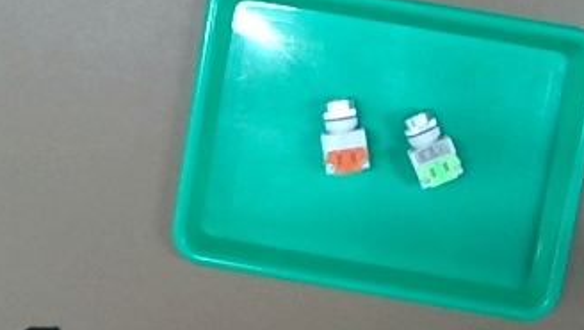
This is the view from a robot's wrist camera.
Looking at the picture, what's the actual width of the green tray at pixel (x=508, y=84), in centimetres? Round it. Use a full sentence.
The real width of the green tray at pixel (x=508, y=84) is roughly 34 cm.
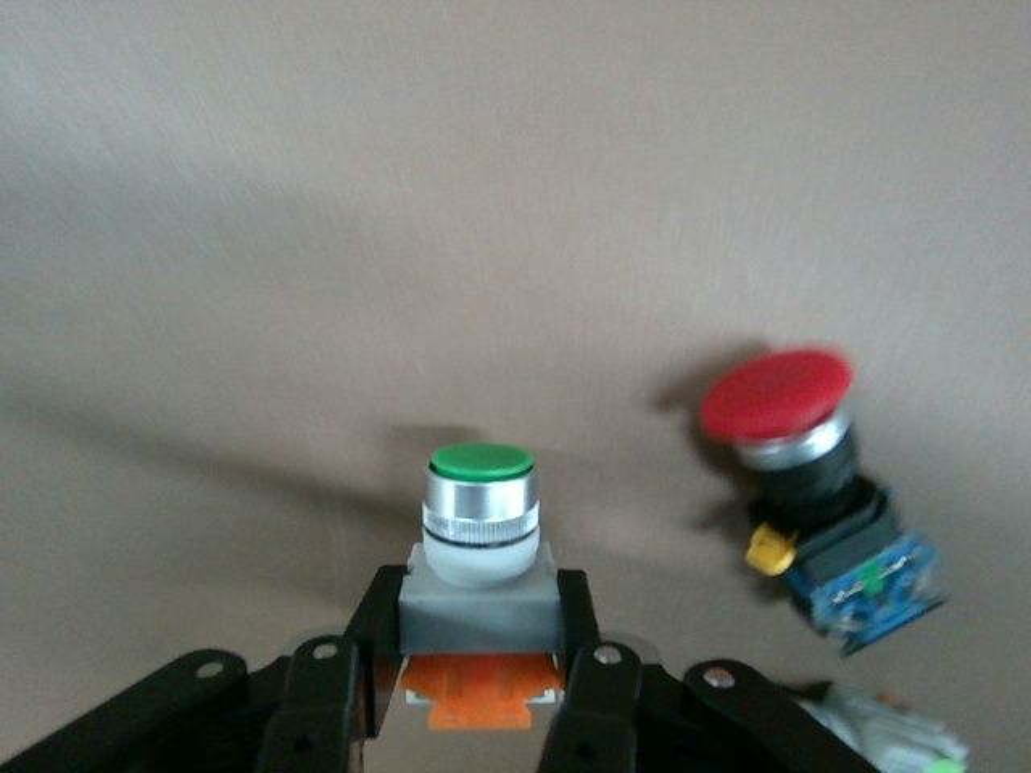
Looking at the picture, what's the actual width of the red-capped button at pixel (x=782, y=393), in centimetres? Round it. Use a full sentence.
The real width of the red-capped button at pixel (x=782, y=393) is roughly 4 cm.
